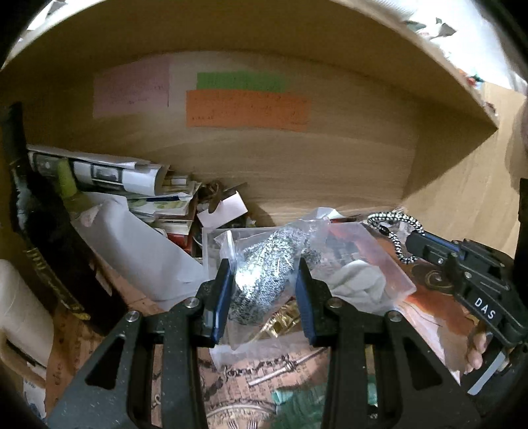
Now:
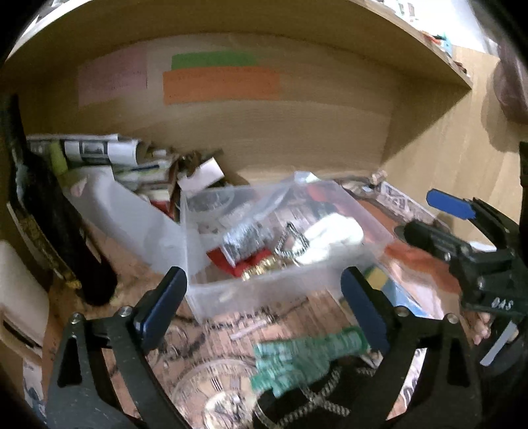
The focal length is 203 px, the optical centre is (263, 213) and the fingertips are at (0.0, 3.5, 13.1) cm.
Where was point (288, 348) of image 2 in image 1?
[307, 394]
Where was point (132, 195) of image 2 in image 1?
[147, 227]
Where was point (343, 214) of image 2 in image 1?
[365, 257]
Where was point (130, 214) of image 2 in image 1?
[145, 248]
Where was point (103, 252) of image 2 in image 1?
[114, 285]
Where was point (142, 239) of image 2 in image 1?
[156, 275]
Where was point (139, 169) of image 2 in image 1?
[156, 200]
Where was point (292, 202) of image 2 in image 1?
[314, 241]
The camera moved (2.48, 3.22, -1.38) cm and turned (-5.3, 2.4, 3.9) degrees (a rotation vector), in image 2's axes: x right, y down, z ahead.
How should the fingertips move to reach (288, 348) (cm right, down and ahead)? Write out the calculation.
Same point in image 1: (307, 394)
Lens distortion: too large to triangulate
Depth ≈ 15.9 cm
Right of the camera ≈ 2.3 cm
Down from the camera ≈ 12.7 cm
From the fingertips = (right, down, depth) - fingertips = (2.3, 12.7, 15.9) - (0.0, 3.5, 13.1) = (2.3, 9.2, 2.8) cm
Would closing now pinch that exact spot? no
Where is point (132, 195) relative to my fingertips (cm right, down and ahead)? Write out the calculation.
Same point in image 1: (147, 227)
Lens distortion: too large to triangulate
Depth ≈ 22.9 cm
Right of the camera ≈ -17.6 cm
Down from the camera ≈ -2.4 cm
From the fingertips = (right, down, depth) - fingertips = (-17.6, -2.4, 22.9) - (0.0, 3.5, 13.1) = (-17.6, -5.9, 9.8) cm
Would closing now pinch that exact spot? no
